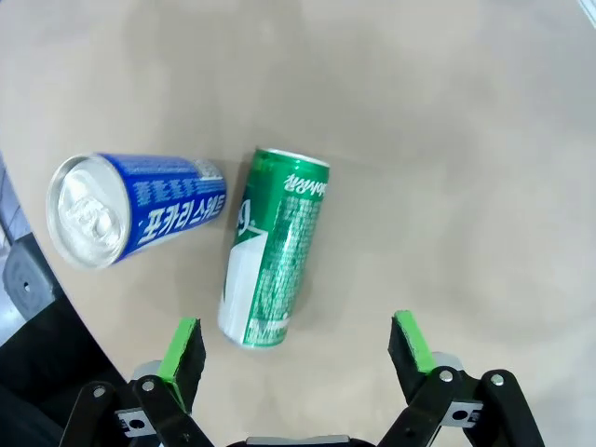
- Let me know the depth of the green drink can.
A. 28.5cm
B. 19.6cm
C. 41.4cm
D. 13.5cm
- B
- teleop here, will the green drink can fit between the pads at 6cm open?
A. No
B. Yes
- B
